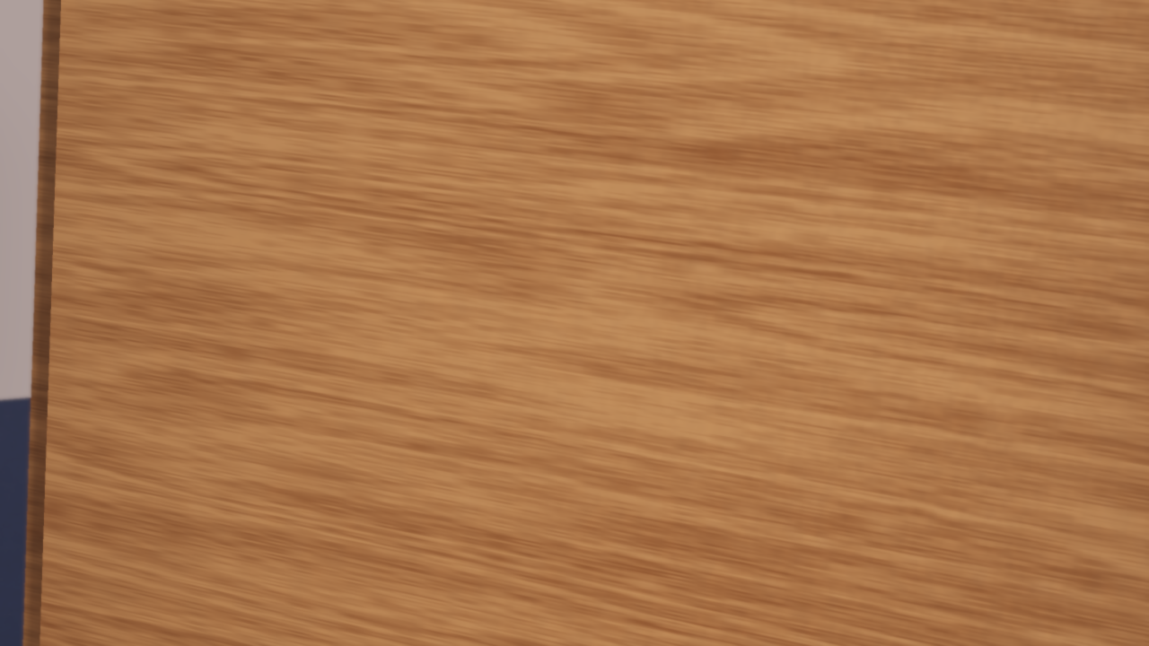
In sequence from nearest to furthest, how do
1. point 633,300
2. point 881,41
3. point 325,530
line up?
point 881,41, point 633,300, point 325,530

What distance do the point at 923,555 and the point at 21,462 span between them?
4.339 m

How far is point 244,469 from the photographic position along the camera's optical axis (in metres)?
0.368

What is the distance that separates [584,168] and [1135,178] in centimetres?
9.0

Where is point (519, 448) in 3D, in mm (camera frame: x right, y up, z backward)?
(-10, -22, -345)

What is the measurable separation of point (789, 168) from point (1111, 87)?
5.2 centimetres

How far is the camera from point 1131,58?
296 mm

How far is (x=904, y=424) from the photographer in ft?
1.040

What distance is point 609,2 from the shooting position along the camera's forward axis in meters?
0.327

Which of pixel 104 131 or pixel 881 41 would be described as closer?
pixel 881 41

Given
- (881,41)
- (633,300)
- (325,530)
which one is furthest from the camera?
(325,530)

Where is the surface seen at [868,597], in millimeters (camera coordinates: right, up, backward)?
(48, -45, -323)

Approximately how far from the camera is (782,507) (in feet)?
1.073

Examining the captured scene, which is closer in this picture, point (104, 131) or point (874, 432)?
point (874, 432)

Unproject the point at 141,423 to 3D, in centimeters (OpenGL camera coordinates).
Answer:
(-8.2, -1.9, -37.6)

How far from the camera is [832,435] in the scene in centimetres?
32.2

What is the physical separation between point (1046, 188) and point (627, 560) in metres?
0.095

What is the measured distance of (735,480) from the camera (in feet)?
1.082

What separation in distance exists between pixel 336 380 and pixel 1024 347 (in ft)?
0.406

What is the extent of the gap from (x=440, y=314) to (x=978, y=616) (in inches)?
4.15

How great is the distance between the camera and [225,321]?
0.365 meters

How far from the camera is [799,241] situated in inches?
12.59
